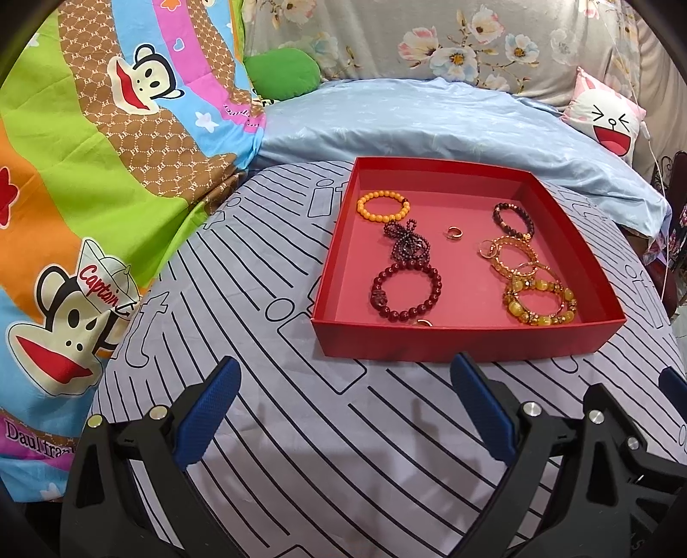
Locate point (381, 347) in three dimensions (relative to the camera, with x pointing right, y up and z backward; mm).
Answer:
(24, -43, -162)

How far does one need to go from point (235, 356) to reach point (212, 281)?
100mm

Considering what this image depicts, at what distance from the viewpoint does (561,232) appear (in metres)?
0.208

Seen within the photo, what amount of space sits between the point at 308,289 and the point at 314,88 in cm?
107.1

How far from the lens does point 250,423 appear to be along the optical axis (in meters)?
0.157

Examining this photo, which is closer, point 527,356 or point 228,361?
point 228,361

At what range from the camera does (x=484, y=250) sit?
0.800ft

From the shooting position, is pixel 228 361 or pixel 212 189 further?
pixel 212 189

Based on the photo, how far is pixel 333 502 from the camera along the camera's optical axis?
0.118 m

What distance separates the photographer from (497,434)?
6.1cm

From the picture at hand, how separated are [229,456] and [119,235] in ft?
1.044

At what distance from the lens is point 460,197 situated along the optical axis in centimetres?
31.0

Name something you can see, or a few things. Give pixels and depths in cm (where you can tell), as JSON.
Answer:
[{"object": "bunched dark bead strand", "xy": [406, 243]}, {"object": "striped cloth", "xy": [301, 429], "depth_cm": 15.3}]

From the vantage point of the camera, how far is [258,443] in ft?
0.483

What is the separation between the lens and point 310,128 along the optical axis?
470mm

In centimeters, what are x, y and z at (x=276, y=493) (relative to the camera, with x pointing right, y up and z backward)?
(-4.2, -13.6, -12.2)

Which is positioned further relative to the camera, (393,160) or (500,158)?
(500,158)

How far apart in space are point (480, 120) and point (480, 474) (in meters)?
0.696
